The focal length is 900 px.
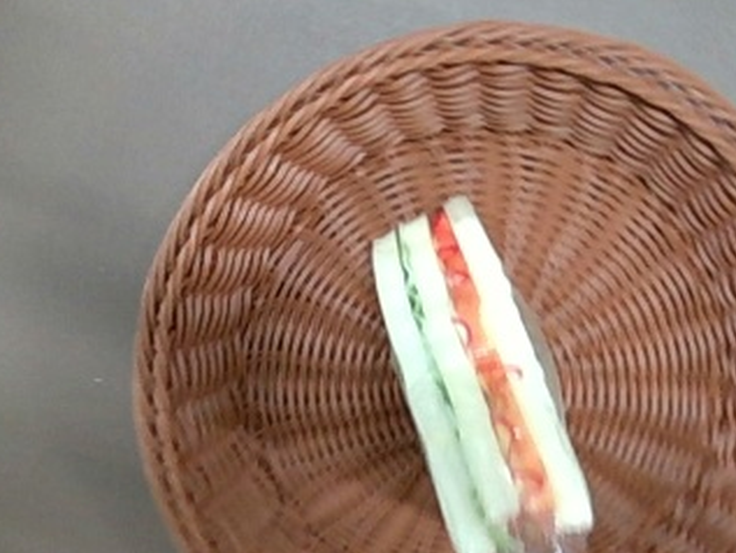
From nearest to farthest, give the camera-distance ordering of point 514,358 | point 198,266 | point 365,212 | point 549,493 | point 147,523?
1. point 549,493
2. point 514,358
3. point 198,266
4. point 365,212
5. point 147,523

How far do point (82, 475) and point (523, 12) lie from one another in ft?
0.98

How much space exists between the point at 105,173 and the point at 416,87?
15.2 cm

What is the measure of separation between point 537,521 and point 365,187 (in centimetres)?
17.1

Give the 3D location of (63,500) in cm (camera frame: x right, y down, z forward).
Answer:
(-15.0, 11.1, 43.8)

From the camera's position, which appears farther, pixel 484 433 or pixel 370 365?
pixel 370 365

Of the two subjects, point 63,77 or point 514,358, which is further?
point 63,77

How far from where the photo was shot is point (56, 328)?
1.406 ft

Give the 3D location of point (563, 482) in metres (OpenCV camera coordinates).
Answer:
(0.066, 0.070, 0.299)

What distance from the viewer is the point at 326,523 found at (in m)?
0.42

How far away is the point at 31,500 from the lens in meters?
0.44

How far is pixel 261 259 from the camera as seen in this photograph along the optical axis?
405 mm

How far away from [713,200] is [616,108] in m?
0.06

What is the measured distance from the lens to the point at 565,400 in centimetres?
40.7

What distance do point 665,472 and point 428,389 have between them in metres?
0.14

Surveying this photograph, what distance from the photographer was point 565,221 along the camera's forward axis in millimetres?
392

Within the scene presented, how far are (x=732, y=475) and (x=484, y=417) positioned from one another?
148 millimetres

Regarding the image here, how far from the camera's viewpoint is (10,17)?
41.4 cm

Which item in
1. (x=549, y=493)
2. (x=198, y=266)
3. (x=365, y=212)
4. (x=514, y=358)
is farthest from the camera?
(x=365, y=212)

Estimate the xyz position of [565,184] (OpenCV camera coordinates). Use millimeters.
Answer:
(85, -39, 393)

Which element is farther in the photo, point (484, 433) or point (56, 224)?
point (56, 224)

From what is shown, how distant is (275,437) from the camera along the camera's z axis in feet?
1.38

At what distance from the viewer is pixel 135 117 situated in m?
0.42
